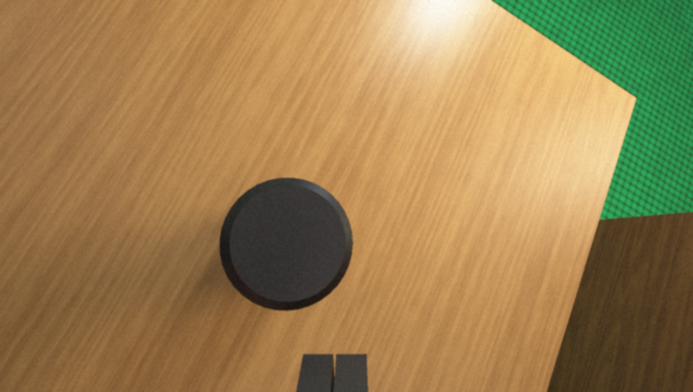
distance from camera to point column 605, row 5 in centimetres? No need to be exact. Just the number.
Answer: 129
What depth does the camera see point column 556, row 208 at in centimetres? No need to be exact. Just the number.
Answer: 34
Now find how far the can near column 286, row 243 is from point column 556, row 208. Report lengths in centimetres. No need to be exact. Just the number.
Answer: 29
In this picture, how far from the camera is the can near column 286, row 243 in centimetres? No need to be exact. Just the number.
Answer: 15
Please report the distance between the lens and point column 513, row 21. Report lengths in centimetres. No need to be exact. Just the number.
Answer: 36
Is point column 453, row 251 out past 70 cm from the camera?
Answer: no
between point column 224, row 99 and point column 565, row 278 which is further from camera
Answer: point column 565, row 278
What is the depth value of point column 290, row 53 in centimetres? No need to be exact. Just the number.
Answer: 30
